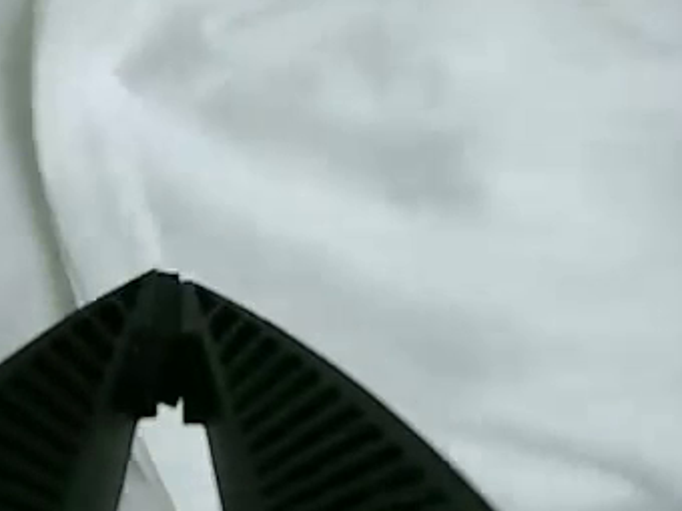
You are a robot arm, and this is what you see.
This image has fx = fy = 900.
nearest pick (pixel [370, 421], the shirt @ [488, 175]) ... Pixel [370, 421].
depth at pixel [169, 141] ... 0.184 m.
extra camera distance pixel [630, 289] compared to pixel [169, 79] ... 0.029 m.
shallower of pixel [51, 411] and pixel [135, 143] ... Pixel [51, 411].
real distance pixel [51, 411] to the shirt @ [488, 175] ... 0.118 m.
pixel [115, 263] depth (from camera) ... 0.192 m.
direct distance pixel [630, 289]–pixel [115, 263] ... 0.112 m.
pixel [370, 421] to pixel [135, 143] straight line ... 0.101 m.
